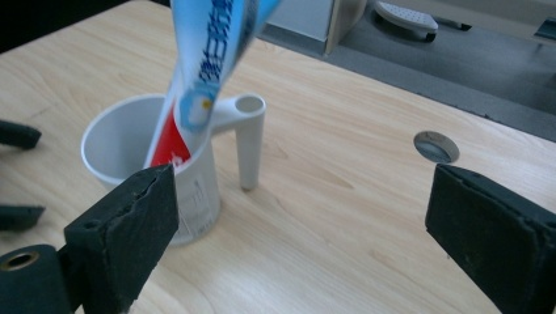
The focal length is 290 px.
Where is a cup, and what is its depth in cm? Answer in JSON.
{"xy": [198, 202], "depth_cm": 19.5}
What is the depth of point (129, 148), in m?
0.211
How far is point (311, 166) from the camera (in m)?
0.289
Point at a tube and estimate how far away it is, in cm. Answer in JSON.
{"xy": [197, 72], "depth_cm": 13.2}
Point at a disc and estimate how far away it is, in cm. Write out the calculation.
Position in the image: (436, 144)
Edge pixels: (414, 136), (458, 158)
Apparent size = sqrt((458 - 414)**2 + (158 - 136)**2) = 49 px
Actual size ~ 5.2 cm
Depth = focal length * actual size / apparent size = 290 * 5.2 / 49 = 30.8 cm
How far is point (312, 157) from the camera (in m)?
0.298
